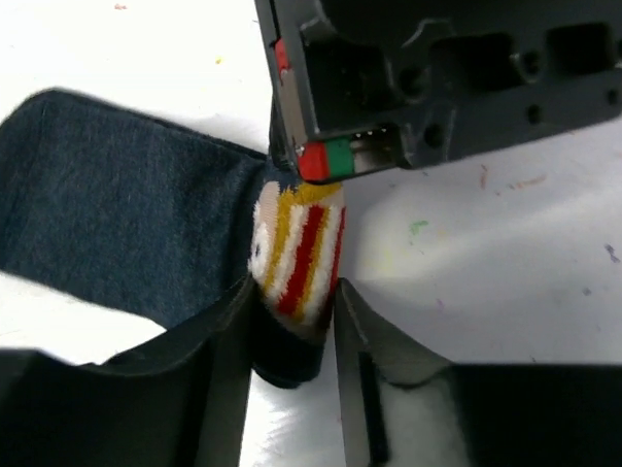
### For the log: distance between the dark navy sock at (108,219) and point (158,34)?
8 centimeters

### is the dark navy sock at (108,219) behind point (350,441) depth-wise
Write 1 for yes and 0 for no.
1

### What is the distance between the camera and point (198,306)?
16 centimeters

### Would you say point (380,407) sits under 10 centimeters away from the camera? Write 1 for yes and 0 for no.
1

